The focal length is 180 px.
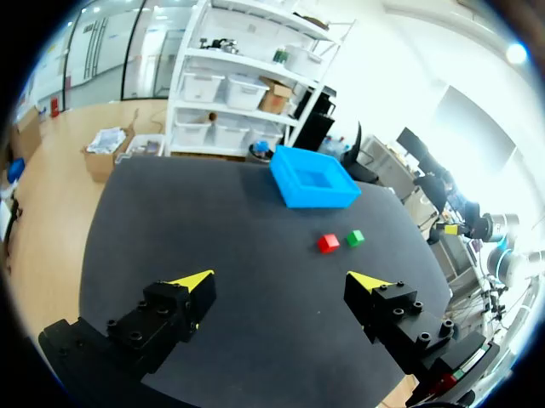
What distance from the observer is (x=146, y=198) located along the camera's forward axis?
0.908 feet

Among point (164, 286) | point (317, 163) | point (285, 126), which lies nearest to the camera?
point (164, 286)

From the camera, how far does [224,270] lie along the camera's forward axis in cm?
26.7

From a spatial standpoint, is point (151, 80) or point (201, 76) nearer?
point (201, 76)

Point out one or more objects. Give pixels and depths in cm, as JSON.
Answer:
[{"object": "red cube", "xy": [329, 243], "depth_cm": 35.9}]

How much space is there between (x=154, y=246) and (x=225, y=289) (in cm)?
13.6

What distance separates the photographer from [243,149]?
1.544 meters

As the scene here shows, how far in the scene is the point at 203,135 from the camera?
129.9 centimetres

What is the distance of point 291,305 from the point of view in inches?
10.56

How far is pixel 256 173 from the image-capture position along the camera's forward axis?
46.6cm

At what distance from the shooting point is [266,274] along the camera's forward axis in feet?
0.953

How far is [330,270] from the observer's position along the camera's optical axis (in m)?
0.347

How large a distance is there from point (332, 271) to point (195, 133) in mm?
1415

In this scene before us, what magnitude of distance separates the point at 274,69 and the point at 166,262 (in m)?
1.397

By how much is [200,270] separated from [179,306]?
8.09 inches

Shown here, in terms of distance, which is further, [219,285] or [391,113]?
[391,113]

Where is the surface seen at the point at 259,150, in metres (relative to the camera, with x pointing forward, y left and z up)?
(1.483, 0.180, 0.492)

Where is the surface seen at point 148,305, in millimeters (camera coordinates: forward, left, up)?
(61, 65, -49)
